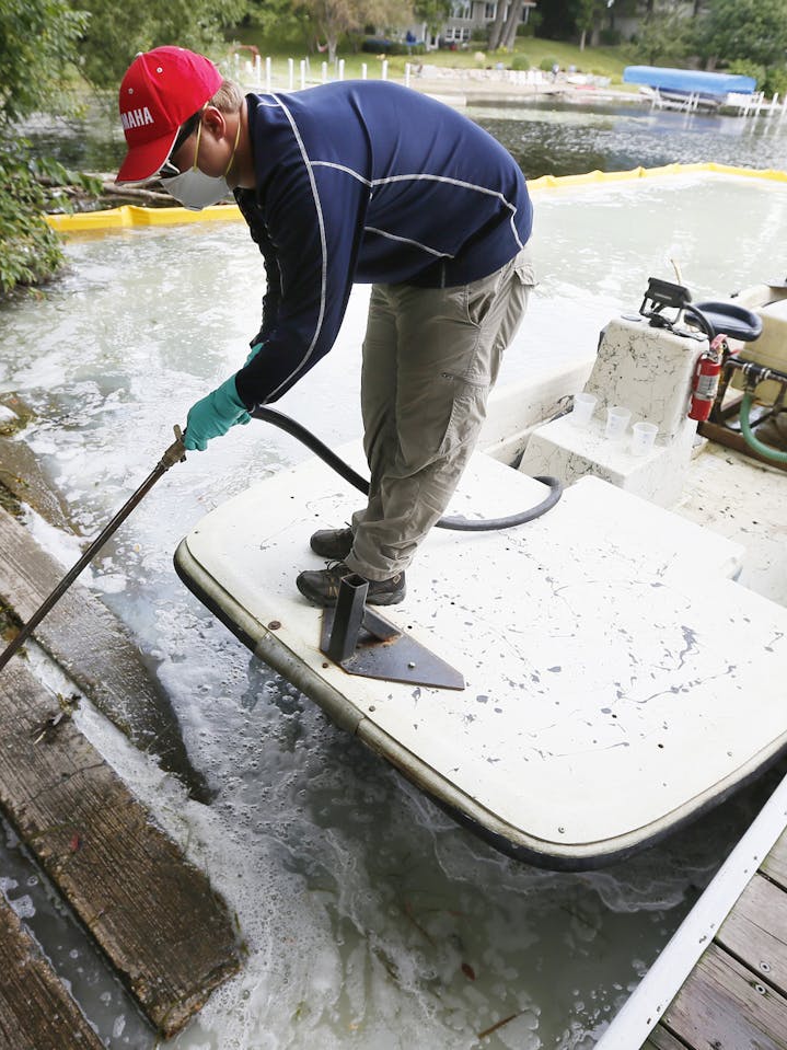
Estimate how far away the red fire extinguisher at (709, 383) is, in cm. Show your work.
Edge pixels: (719, 334), (696, 421)
Real size ≈ 34.6 cm
Size in pixels = √((719 − 696)² + (421 − 334)²) = 90 px
Focal length ≈ 740 px
Depth = focal length × real size ÷ size in pixels = 740 × 34.6 ÷ 90 = 284.5 cm
